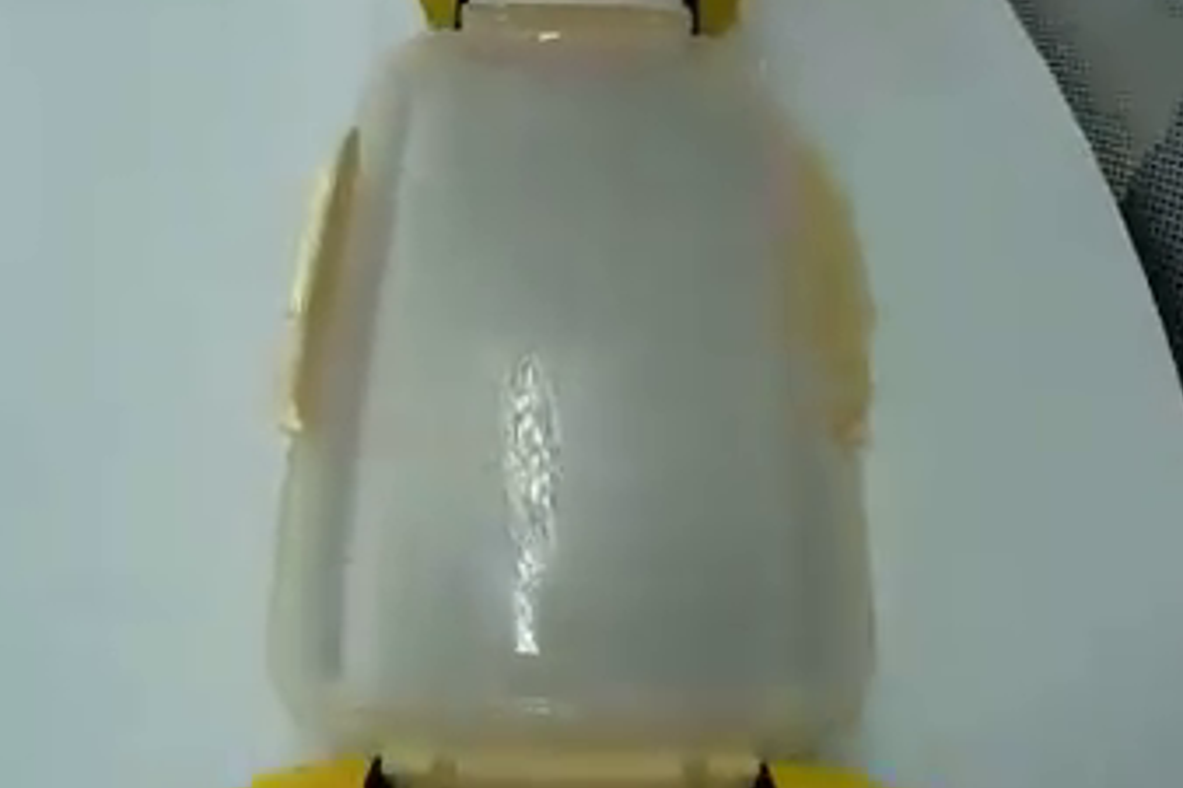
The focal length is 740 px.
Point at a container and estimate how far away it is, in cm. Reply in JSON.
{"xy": [568, 527], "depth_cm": 13.5}
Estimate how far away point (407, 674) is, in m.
0.127
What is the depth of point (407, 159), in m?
0.169
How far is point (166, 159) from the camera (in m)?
0.176
